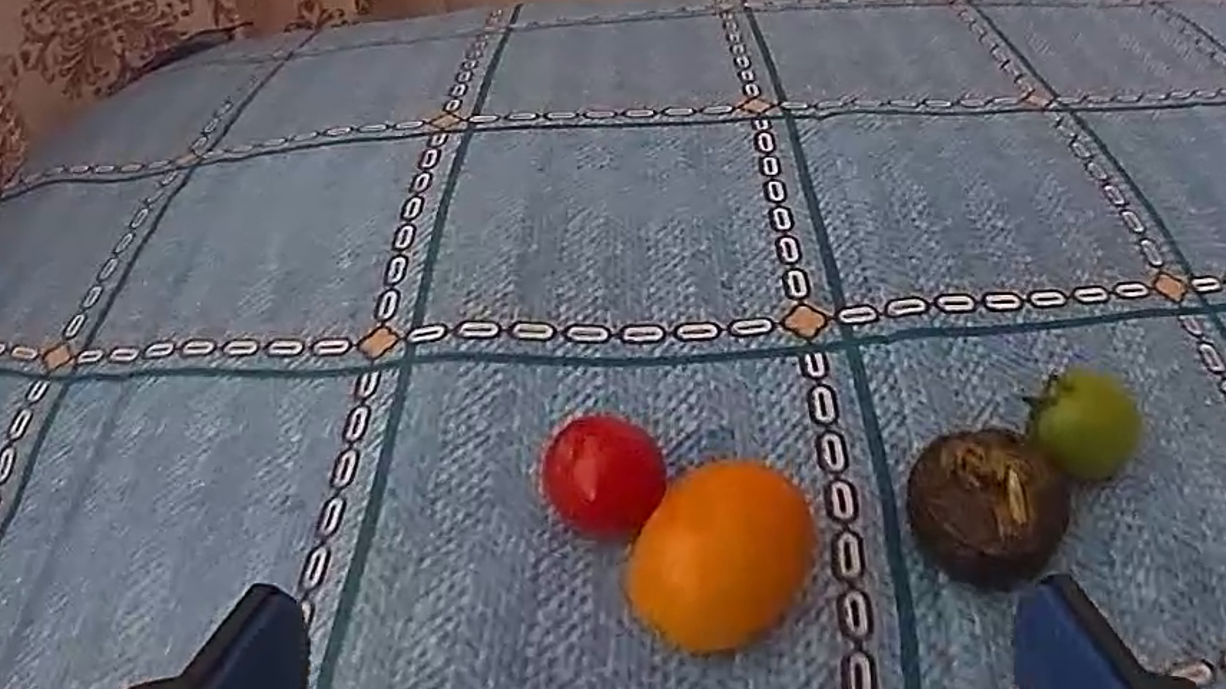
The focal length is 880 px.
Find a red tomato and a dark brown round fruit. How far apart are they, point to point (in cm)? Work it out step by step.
Red tomato: at (605, 471), depth: about 19.5 cm
Dark brown round fruit: at (990, 507), depth: about 18.1 cm
Gap across the image: about 8.5 cm
Depth gap = 19.5 - 18.1 = 1.4 cm
Straight-line distance = sqrt(gap across the image^2 + depth gap^2) = sqrt(8.5^2 + 1.4^2) = 8.6 cm
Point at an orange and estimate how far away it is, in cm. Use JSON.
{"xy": [718, 557], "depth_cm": 16.9}
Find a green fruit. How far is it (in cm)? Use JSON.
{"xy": [1090, 421], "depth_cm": 19.5}
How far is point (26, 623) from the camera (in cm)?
18.0
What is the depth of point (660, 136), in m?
0.333
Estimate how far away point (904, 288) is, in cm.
25.9
